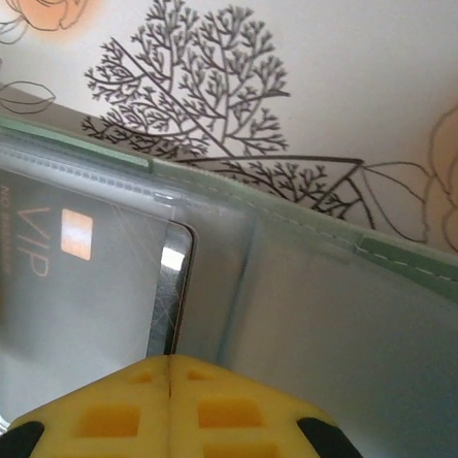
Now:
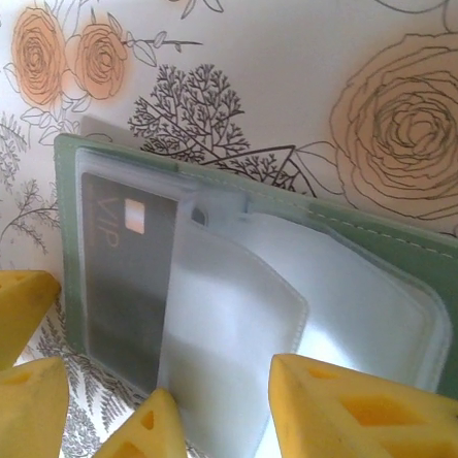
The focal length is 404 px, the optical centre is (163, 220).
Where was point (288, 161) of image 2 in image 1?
[345, 181]
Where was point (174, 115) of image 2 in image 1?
[168, 77]
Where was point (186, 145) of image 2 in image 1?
[179, 127]
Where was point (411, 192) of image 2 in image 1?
out of view
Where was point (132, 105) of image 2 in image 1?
[97, 50]
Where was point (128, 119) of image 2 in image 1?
[87, 69]
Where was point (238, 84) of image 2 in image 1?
[289, 49]
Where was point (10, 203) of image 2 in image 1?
out of view
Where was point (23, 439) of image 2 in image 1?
on the gripper
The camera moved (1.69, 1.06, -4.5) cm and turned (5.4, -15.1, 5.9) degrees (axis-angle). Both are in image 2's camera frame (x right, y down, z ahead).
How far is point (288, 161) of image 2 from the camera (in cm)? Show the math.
In image 1: (345, 181)
Lens distortion: small
With the camera's turn undone = (345, 181) rotated by (-5.4, 15.1, -5.9) degrees = (488, 188)
Shift in x = 488 - 288 = 200 px
Pixels from centre = 488 - 163 = 325 px
Depth = (focal length × move right - pixels from centre × move ahead) / shift = (404 × 1.69 - 325 × (-4.5)) / 200 = (682.76 - (-1462.5)) / 200 = 2145.26 / 200 = 10.7 cm
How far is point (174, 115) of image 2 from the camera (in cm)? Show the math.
In image 1: (168, 77)
Lens distortion: small
With the camera's turn undone = (168, 77) rotated by (-5.4, 15.1, -5.9) degrees = (262, 109)
Shift in x = 262 - 174 = 88 px
Pixels from centre = 262 - 163 = 99 px
Depth = (focal length × move right - pixels from centre × move ahead) / shift = (404 × 1.69 - 99 × (-4.5)) / 88 = (682.76 - (-445.5)) / 88 = 1128.26 / 88 = 12.8 cm
